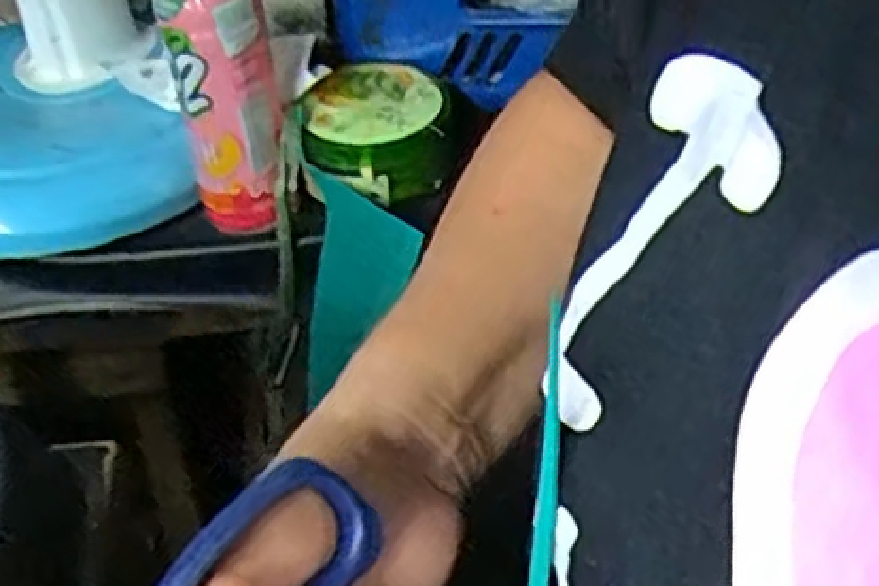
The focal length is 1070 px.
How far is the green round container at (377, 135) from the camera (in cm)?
69.4
